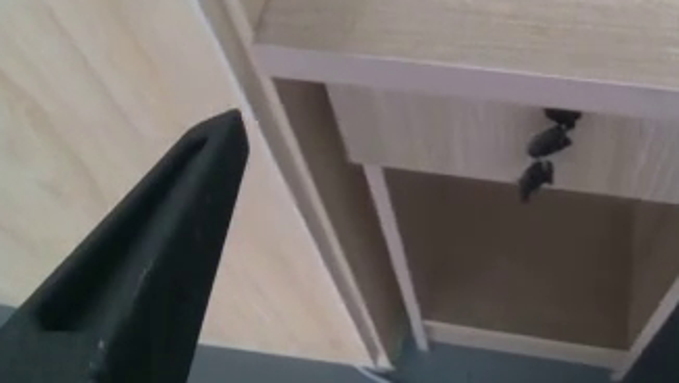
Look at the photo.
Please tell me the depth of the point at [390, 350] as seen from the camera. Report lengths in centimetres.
93 cm
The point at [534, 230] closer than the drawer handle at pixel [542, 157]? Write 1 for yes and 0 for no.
0
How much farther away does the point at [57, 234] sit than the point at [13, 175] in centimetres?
11 cm
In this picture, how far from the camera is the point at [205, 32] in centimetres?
36 cm
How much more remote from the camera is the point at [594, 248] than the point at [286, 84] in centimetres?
45 cm
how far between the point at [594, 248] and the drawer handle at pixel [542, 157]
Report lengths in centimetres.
55 cm
